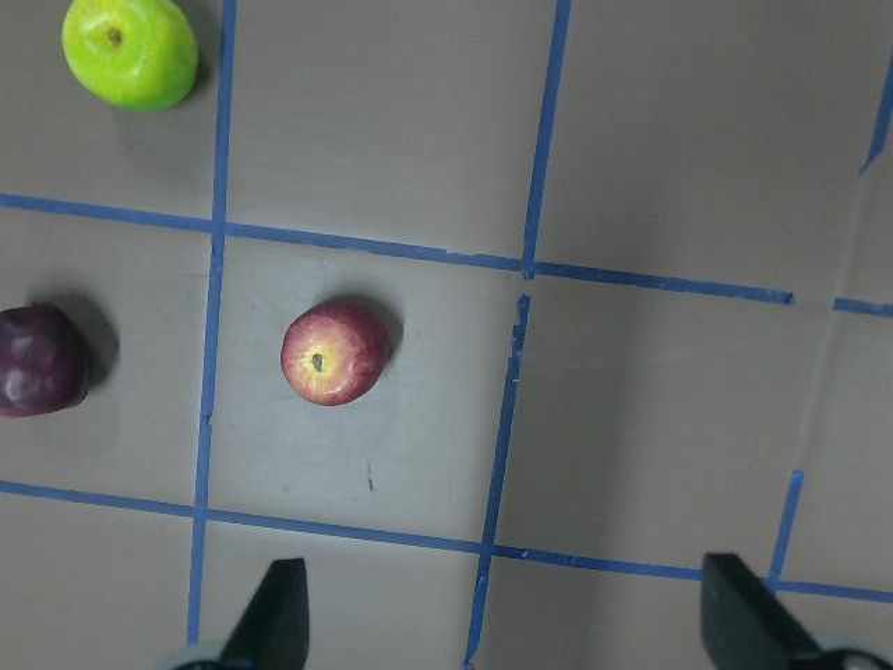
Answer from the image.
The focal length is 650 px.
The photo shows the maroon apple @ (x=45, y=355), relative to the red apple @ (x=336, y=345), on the left.
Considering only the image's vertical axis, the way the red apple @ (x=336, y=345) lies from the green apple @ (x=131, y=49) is down.
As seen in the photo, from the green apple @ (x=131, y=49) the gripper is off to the right.
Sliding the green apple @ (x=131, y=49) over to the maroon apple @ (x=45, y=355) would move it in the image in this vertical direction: down.
